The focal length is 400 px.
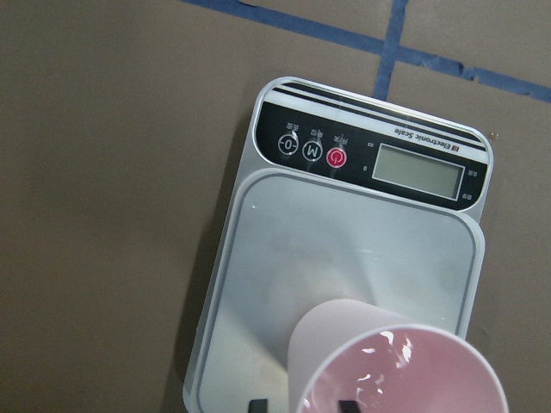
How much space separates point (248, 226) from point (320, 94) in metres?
0.088

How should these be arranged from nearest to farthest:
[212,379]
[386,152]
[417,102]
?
[212,379], [386,152], [417,102]

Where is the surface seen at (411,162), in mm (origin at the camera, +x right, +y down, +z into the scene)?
(81, -28, 238)

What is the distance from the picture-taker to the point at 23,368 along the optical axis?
0.238 m

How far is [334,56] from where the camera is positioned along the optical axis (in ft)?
0.831

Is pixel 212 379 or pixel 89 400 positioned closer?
pixel 212 379

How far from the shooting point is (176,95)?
24.5 centimetres

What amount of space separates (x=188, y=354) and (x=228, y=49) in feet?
0.623

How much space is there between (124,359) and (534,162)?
29.2 cm

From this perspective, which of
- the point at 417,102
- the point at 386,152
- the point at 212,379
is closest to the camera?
the point at 212,379

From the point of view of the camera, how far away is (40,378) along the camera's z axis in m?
0.239

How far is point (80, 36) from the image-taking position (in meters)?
0.239

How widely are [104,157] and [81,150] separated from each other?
0.014m

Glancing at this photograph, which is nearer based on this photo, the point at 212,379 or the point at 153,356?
the point at 212,379

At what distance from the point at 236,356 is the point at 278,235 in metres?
0.069

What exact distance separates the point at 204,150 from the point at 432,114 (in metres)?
0.148

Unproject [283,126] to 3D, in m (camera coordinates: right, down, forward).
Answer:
(0.004, -0.048, 0.231)

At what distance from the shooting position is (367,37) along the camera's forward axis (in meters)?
0.255

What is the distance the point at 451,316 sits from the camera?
0.227 metres

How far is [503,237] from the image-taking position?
265 millimetres

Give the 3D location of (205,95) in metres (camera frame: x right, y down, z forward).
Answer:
(-0.043, -0.070, 0.246)

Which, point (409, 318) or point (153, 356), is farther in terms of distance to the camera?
point (153, 356)

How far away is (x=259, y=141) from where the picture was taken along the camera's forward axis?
0.230 meters
